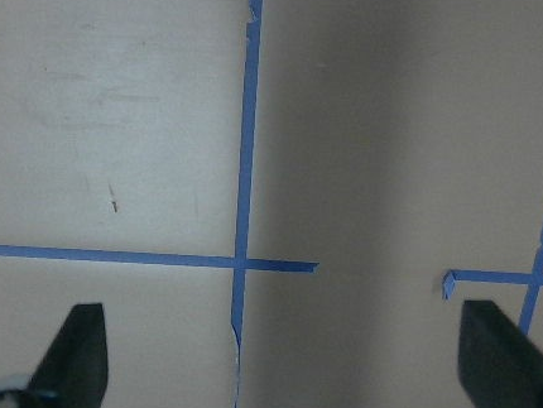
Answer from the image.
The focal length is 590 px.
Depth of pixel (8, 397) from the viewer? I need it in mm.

101

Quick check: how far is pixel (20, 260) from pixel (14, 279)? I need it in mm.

20

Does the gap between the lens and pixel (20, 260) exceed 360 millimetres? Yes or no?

yes

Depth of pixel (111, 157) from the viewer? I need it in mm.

443

